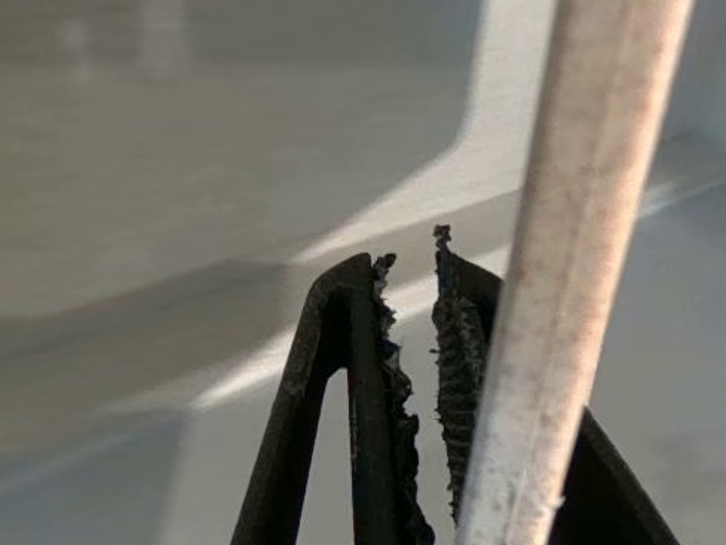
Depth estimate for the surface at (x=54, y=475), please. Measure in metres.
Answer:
0.311 m
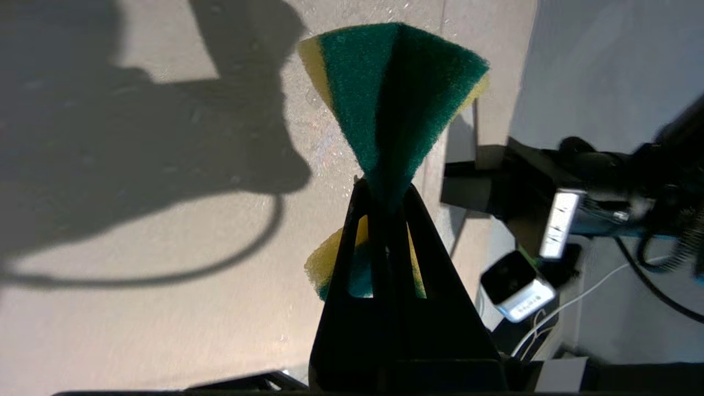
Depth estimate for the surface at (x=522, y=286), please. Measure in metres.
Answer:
0.268 m
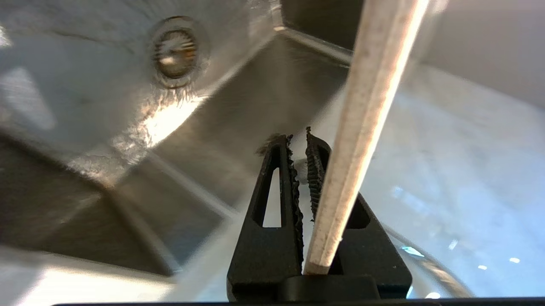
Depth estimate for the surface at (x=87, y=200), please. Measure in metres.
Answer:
0.410 m
